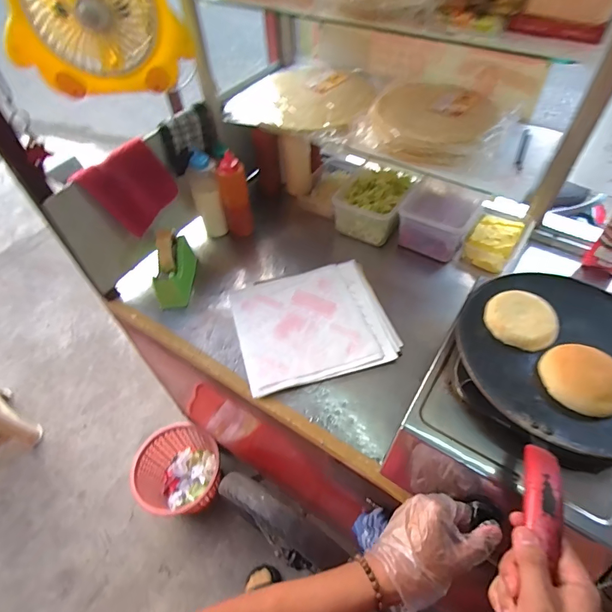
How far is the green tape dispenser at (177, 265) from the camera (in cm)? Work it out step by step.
Edge pixels: (170, 231), (164, 309)
Actual size ≈ 16.6 cm
Size in the image = √((170 - 164)² + (309 - 231)²) = 78 px
Focal length ≈ 390 px
Depth = focal length · actual size / size in the image = 390 · 16.6 / 78 = 83.0 cm
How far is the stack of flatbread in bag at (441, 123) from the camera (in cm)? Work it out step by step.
Edge pixels: (364, 117), (506, 131)
Actual size ≈ 26.8 cm
Size in the image = √((506 - 364)² + (131 - 117)²) = 143 px
Depth = focal length · actual size / size in the image = 390 · 26.8 / 143 = 73.1 cm
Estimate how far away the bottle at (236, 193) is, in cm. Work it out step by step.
Edge pixels: (225, 151), (242, 237)
Actual size ≈ 20.0 cm
Size in the image = √((242 - 225)² + (237 - 151)²) = 88 px
Depth = focal length · actual size / size in the image = 390 · 20.0 / 88 = 88.6 cm
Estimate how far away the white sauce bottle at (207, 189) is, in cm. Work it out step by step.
Edge pixels: (197, 150), (214, 238)
Actual size ≈ 20.4 cm
Size in the image = √((214 - 197)² + (238 - 150)²) = 90 px
Depth = focal length · actual size / size in the image = 390 · 20.4 / 90 = 88.4 cm
